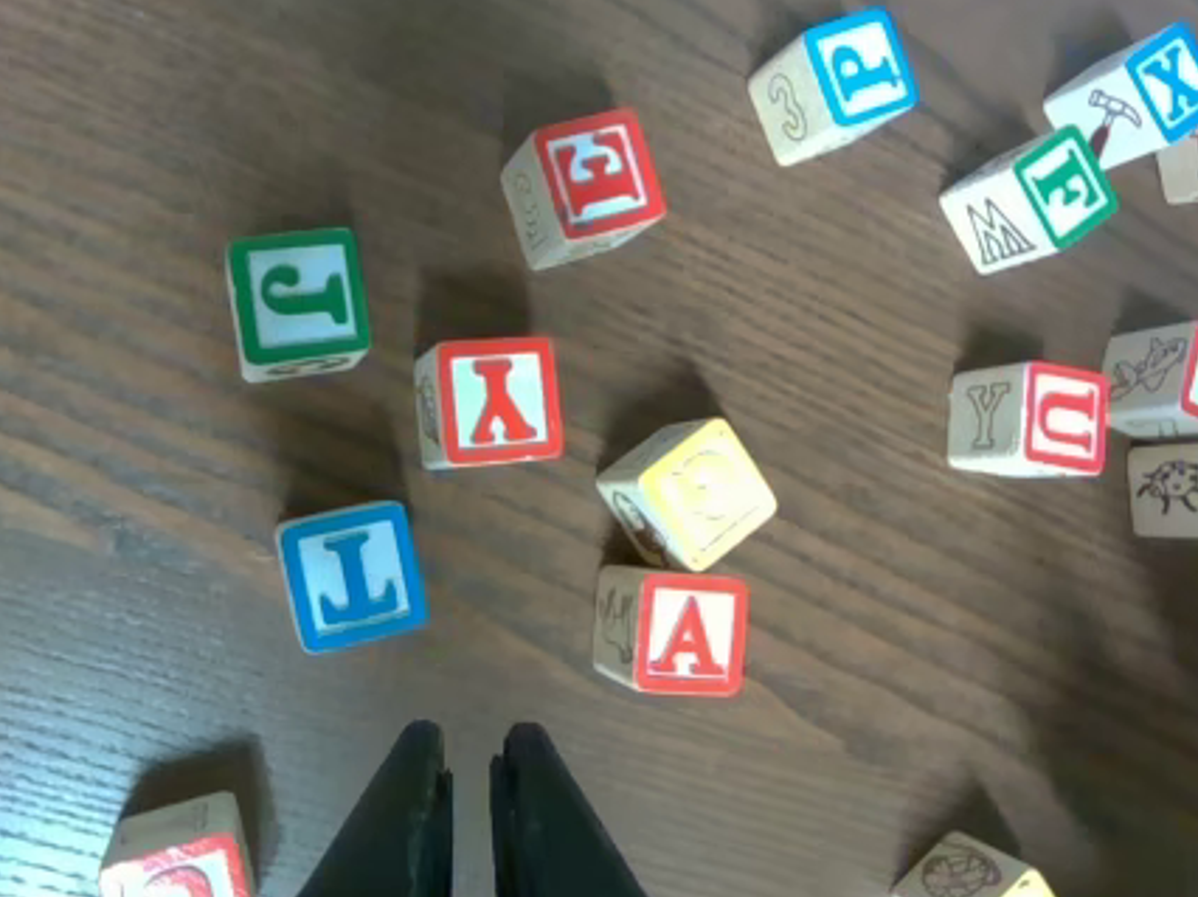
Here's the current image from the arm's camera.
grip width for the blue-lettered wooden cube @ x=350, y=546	3.1 cm
